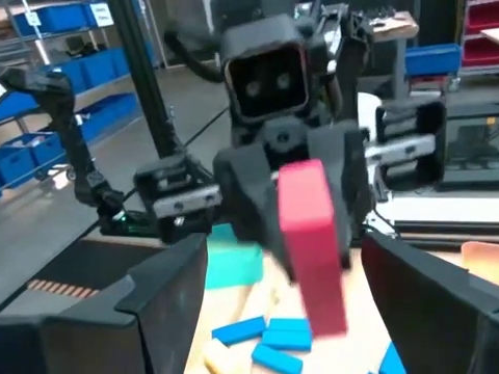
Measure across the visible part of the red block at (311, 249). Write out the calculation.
True span ≈ 1.5 cm
Opposite edges: (288, 253), (337, 246)
Span in the image = sqrt((337 - 288)^2 + (253 - 246)^2) = 49 px
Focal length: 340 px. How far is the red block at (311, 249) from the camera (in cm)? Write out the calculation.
Depth = focal length * true span / span in the image = 340 * 1.5 / 49 = 10.4 cm
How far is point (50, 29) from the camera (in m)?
3.120
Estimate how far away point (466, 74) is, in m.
3.781
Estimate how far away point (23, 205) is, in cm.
328.8
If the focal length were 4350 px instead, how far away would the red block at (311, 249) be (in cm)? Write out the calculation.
Depth = focal length * true span / span in the image = 4350 * 1.5 / 49 = 133.2 cm
